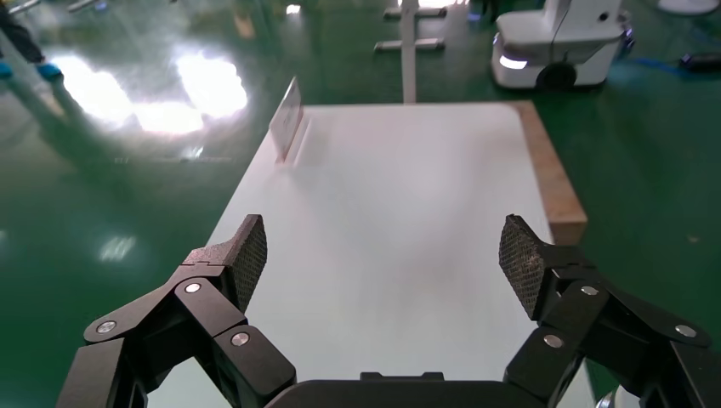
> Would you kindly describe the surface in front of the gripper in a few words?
A smooth white tabletop
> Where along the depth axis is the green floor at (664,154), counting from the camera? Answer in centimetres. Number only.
145
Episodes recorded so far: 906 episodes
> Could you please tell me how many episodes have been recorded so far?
So far, 906 episodes have been recorded.
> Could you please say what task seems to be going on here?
No clear task is under way, as the open gripper is simply poised over a mostly bare white tabletop.
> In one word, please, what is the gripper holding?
Nothing
